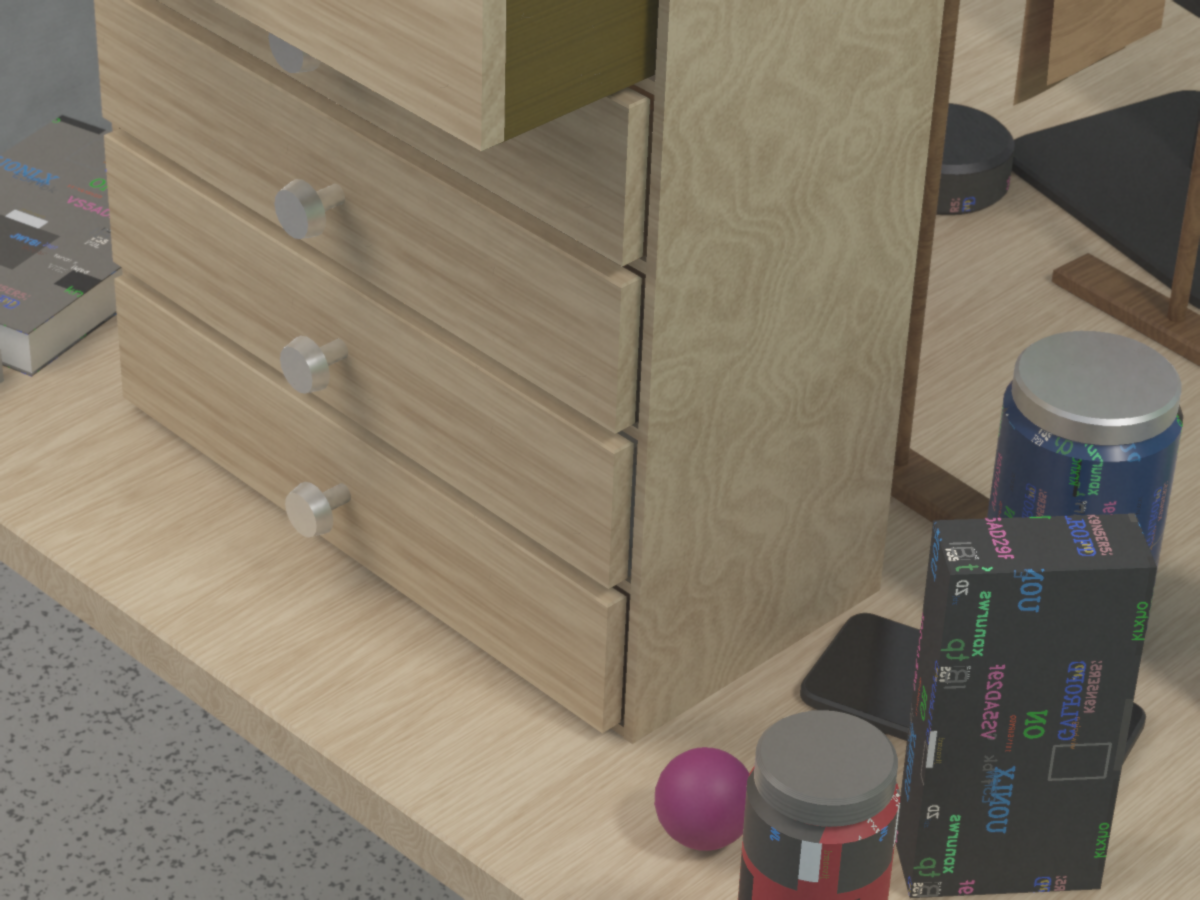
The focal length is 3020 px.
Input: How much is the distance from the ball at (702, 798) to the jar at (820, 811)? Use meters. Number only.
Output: 0.16
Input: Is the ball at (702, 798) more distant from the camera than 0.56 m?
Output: Yes
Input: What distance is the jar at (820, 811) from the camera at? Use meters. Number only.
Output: 1.18
